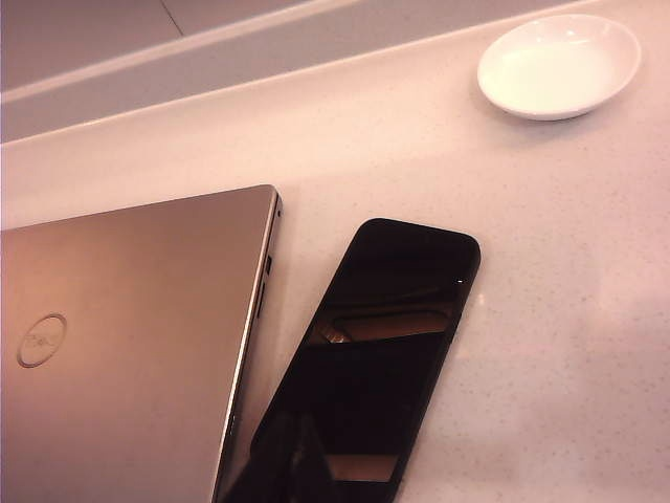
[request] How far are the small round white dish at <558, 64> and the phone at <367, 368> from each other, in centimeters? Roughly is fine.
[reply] 25 cm
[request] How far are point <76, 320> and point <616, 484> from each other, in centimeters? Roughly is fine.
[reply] 33 cm
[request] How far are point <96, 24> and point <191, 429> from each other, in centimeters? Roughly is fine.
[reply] 39 cm
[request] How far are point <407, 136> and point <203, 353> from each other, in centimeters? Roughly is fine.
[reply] 21 cm
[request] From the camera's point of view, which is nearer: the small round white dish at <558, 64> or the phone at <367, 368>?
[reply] the phone
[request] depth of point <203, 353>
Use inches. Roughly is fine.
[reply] 11 in
